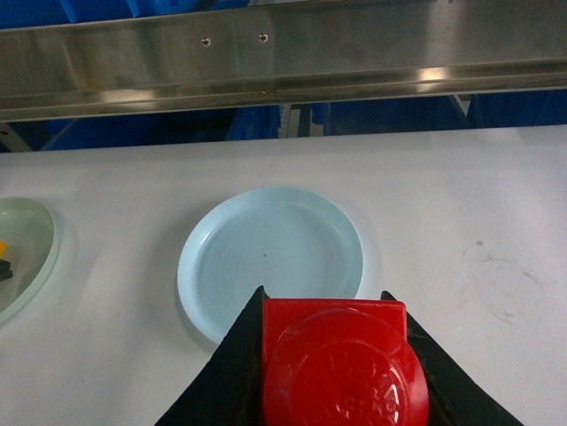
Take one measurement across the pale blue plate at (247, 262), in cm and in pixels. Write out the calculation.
True size ≈ 18.1 cm
Edges: (178, 286), (354, 226)
Size in pixels = √((354 − 178)² + (286 − 226)²) = 186 px
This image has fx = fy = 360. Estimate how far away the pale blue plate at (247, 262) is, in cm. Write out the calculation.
Distance from the camera = focal length × true size / size in pixels = 360 × 18.1 / 186 = 35.0 cm
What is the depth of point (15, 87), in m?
0.388
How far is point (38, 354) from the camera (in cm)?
32.9
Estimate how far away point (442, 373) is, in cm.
6.9
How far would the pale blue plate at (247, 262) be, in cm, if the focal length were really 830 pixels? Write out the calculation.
Distance from the camera = focal length × true size / size in pixels = 830 × 18.1 / 186 = 80.8 cm
